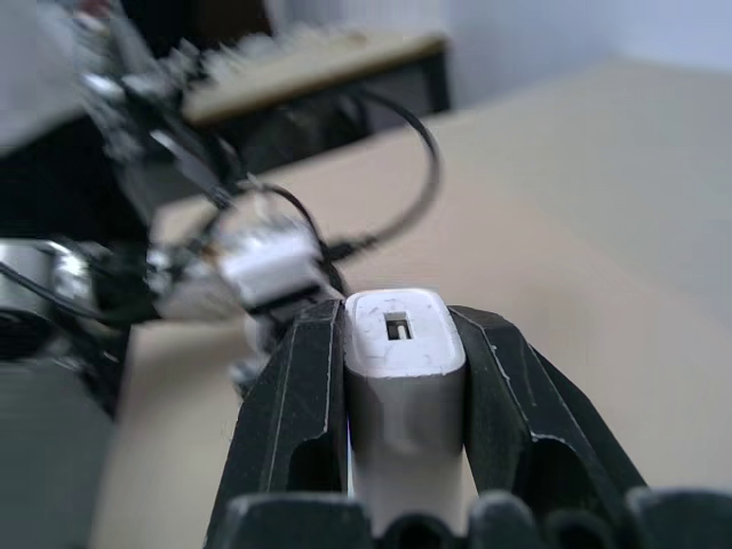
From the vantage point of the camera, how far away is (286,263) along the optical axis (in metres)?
0.227

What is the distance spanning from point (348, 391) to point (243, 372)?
0.629 feet

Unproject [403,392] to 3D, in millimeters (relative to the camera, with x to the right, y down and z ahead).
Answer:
(7, 20, 75)

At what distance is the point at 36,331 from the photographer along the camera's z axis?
29.4cm

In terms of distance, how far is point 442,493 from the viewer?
88mm

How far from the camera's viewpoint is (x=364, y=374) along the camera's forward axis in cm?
7.5

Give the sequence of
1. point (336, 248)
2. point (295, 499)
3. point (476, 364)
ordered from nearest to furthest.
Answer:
point (295, 499) < point (476, 364) < point (336, 248)

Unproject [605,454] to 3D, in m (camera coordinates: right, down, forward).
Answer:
(0.032, 0.024, 0.059)

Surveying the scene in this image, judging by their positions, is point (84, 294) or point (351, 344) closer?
point (351, 344)

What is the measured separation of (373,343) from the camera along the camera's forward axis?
3.24 inches

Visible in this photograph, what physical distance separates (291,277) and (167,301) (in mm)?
129

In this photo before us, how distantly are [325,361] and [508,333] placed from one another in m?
0.031

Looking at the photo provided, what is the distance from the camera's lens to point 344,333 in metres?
0.085

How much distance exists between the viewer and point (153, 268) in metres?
0.306

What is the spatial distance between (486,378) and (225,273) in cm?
18.2

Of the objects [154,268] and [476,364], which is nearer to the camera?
[476,364]

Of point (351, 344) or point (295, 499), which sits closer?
point (295, 499)

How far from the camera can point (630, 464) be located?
5.9cm

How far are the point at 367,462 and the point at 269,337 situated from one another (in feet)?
0.638

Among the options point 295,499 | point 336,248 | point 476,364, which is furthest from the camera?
point 336,248

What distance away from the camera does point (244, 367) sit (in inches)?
10.19

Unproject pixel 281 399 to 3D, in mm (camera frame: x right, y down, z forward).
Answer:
(-11, 18, 63)
